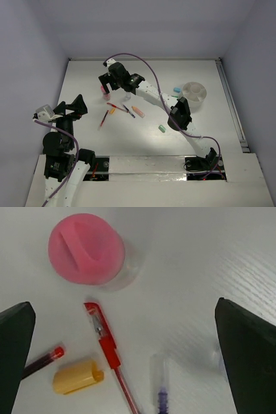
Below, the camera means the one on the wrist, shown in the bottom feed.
I need the width of the orange cap located at (78, 376). Use centimetres. A rough figure will do. Number only.

2

What would the orange cap located at (78, 376) measure tip to tip (centimetres)? A rough figure will do. Number only.

4

